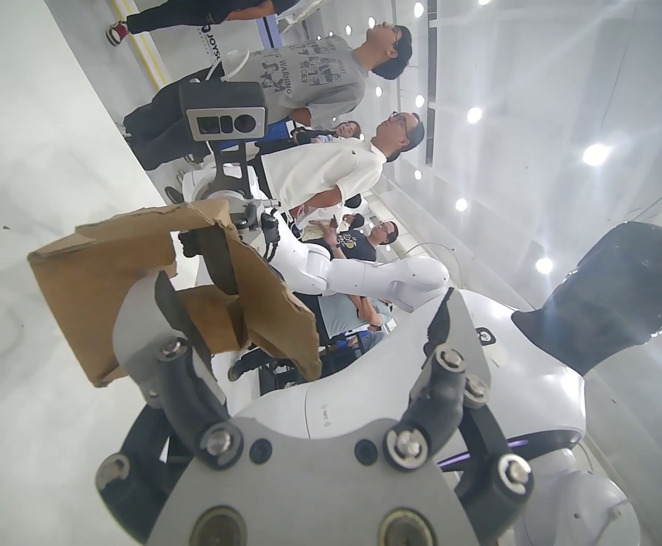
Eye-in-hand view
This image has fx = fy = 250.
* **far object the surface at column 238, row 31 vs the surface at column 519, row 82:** surface at column 519, row 82
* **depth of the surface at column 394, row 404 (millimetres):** 400
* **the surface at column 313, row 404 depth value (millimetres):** 482
